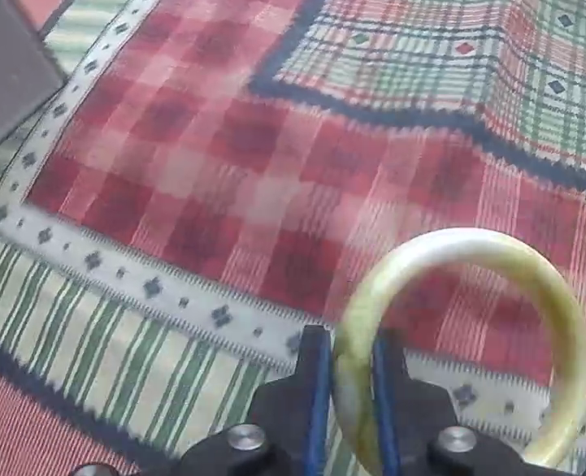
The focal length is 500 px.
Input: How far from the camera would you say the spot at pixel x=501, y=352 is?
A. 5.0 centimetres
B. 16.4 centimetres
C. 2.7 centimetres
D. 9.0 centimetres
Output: B
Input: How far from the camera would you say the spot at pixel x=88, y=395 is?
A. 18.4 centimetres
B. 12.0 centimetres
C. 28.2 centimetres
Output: A
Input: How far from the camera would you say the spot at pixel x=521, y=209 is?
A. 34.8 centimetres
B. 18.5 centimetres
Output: B
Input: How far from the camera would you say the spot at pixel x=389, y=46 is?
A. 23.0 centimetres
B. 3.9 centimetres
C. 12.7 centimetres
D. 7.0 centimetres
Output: A
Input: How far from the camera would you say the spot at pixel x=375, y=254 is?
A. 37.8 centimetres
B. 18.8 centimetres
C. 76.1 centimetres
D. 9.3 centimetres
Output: B
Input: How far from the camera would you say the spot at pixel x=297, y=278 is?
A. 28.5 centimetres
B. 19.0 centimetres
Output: B
